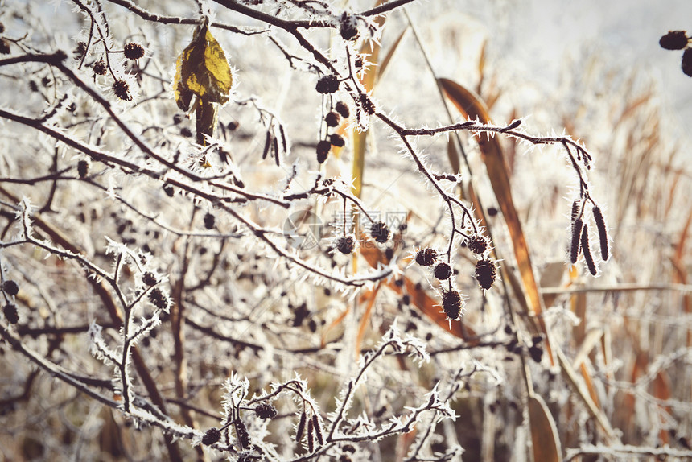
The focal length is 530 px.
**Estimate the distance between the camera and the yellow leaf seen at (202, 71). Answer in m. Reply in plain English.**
Its depth is about 0.253m.

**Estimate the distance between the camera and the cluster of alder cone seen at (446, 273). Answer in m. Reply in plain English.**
Its depth is about 0.240m.

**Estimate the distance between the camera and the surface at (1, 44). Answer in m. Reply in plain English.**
Its depth is about 0.261m.

